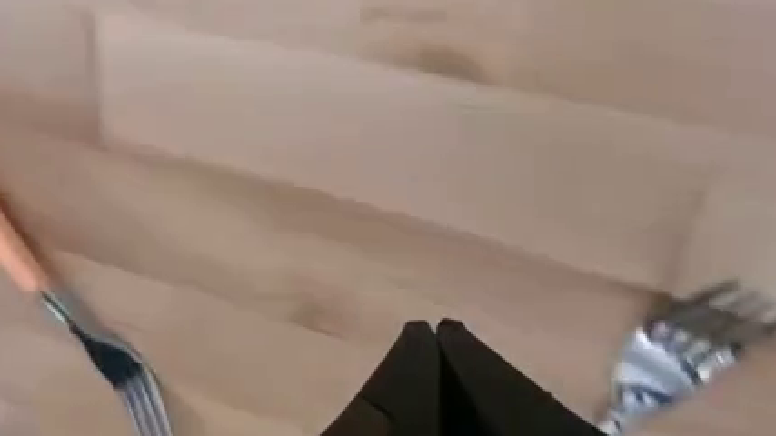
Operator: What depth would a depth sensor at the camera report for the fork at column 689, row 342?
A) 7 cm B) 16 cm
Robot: B
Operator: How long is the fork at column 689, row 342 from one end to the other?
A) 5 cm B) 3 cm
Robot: A
